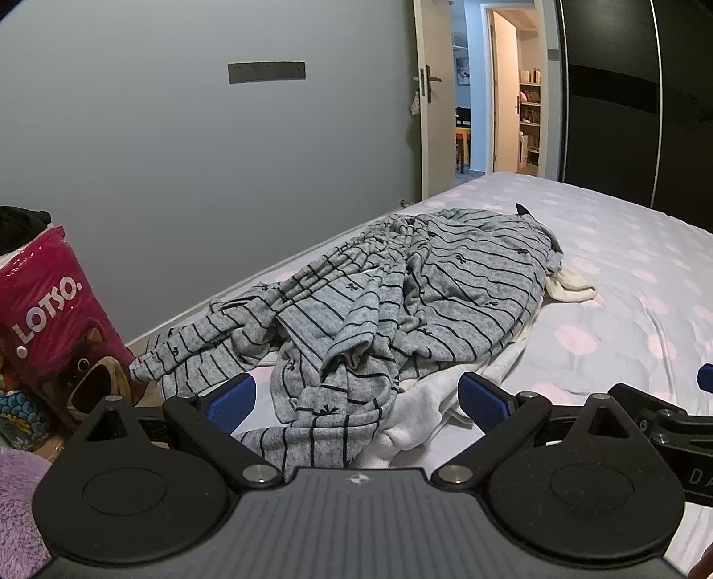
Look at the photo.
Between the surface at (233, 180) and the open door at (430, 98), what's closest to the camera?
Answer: surface at (233, 180)
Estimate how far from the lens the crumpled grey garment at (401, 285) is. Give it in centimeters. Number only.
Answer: 39.5
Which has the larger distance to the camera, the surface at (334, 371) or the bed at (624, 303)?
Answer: bed at (624, 303)
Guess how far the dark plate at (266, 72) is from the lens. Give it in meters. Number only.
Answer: 1.251
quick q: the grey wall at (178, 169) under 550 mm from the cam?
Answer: Nope
